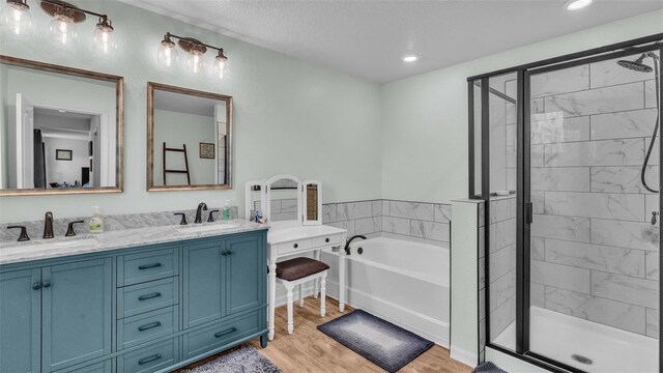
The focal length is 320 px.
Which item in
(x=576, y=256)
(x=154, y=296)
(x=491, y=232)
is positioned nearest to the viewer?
(x=154, y=296)

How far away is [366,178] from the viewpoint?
3.96m

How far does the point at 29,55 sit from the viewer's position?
1.92 metres

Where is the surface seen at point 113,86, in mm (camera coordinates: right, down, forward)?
(-1512, -693, 2207)

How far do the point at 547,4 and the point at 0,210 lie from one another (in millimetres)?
3698

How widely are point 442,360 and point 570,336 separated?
3.66 ft

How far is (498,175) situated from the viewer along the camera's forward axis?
7.88 ft

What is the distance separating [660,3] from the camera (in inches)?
85.7

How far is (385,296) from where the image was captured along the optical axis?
2.92 meters

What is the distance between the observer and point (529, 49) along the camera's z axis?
9.37 ft

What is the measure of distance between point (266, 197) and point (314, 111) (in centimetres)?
111

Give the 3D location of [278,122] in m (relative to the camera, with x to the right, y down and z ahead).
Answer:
(-0.52, -0.63, 3.12)

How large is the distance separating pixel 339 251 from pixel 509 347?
5.06 feet

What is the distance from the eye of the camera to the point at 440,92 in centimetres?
349

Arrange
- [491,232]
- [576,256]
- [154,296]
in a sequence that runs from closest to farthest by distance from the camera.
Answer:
[154,296], [491,232], [576,256]

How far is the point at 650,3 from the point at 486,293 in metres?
2.30

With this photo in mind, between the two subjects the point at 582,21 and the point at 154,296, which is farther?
the point at 582,21

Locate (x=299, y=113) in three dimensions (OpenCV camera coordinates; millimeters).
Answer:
(-328, -758, 3303)

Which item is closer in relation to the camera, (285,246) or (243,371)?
(243,371)

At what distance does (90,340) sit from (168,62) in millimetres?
1877

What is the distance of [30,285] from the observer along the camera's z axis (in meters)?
1.58

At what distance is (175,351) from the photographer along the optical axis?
6.75 feet

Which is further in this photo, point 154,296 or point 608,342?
point 608,342
